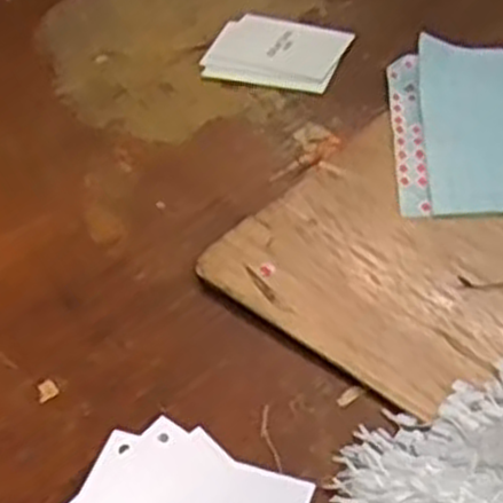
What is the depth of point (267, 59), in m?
0.63
